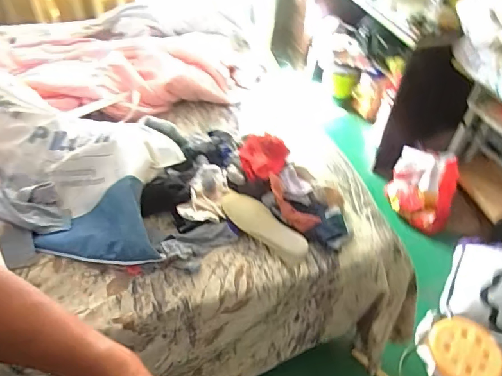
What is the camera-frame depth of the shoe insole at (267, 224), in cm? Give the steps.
Opposite edges: (223, 196), (303, 259)
Actual size across the line of sight: about 24.7 cm
Size in pixels = sqrt((303 - 223)^2 + (259 - 196)^2) = 102 px
Focal length: about 400 px
Depth = focal length * actual size / size in pixels = 400 * 24.7 / 102 = 96.9 cm
